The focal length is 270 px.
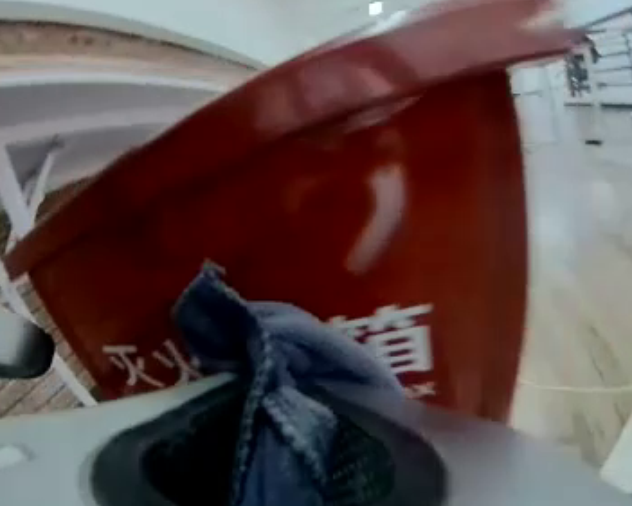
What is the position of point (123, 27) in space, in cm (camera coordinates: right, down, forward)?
(-89.2, -109.4, 86.5)

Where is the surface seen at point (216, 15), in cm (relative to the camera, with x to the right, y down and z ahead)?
(-69.3, -180.4, 154.7)

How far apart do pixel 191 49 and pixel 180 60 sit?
6.68 inches

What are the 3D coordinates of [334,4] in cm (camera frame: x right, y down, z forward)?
(35.7, -337.6, 292.8)

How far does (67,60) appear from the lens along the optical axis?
2.209 ft

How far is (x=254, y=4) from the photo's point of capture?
2.217m

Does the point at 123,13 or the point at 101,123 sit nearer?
the point at 101,123

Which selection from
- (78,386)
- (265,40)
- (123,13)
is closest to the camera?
(78,386)

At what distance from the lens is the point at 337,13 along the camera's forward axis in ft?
9.845

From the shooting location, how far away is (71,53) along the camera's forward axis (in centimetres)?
68.4

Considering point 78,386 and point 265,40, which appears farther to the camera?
point 265,40

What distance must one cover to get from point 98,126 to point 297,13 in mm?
4031

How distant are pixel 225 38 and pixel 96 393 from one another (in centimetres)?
230.2

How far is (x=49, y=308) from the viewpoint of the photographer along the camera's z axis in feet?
0.490

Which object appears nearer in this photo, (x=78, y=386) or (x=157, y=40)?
(x=78, y=386)

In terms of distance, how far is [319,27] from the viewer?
10.508 ft

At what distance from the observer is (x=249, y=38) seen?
198.6 centimetres

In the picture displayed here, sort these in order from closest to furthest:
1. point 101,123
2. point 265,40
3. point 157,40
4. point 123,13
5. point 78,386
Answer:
point 101,123
point 78,386
point 123,13
point 157,40
point 265,40

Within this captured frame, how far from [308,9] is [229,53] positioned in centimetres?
227.7

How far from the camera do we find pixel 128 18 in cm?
83.7

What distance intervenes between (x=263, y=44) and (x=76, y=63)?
2.073 meters

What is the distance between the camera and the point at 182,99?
55.5 cm

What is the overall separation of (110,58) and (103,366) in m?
1.448
